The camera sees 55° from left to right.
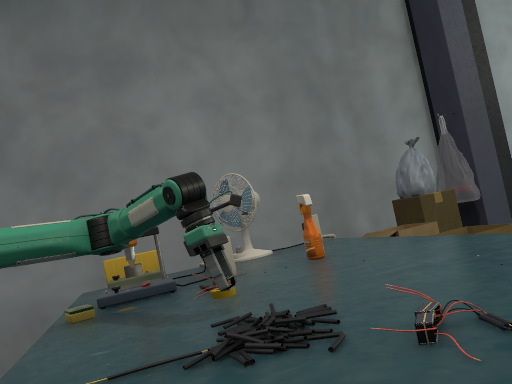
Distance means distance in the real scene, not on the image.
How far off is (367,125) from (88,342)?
9.983 ft

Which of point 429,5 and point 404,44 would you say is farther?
point 404,44

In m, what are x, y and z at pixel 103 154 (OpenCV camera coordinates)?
(-0.988, -0.243, 3.183)

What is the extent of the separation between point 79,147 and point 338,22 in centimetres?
209.0

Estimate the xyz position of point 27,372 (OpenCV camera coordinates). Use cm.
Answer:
(-38.4, 30.3, 82.5)

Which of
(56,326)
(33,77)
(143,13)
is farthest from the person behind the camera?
(143,13)

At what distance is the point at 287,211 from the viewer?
3.45 meters

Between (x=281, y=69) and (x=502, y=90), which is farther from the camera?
(x=502, y=90)

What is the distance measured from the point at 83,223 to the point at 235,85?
2.37 meters

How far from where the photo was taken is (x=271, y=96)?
138.25 inches

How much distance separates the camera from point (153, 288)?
4.968 feet

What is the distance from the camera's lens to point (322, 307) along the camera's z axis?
84.3cm

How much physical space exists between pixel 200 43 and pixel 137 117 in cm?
69.0

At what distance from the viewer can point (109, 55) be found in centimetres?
325.7

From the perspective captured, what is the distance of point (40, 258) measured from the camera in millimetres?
1169

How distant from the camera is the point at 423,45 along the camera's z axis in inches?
122.89

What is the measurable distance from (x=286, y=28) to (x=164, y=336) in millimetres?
3095

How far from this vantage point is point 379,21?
149.39 inches

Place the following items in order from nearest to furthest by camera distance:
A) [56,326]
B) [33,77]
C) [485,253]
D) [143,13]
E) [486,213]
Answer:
1. [485,253]
2. [56,326]
3. [486,213]
4. [33,77]
5. [143,13]

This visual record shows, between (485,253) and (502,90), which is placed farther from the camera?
(502,90)

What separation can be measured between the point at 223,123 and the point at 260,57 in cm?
56.5

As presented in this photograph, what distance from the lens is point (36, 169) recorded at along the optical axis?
3074mm

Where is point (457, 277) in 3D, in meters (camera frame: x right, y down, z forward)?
(0.362, 0.154, 0.884)
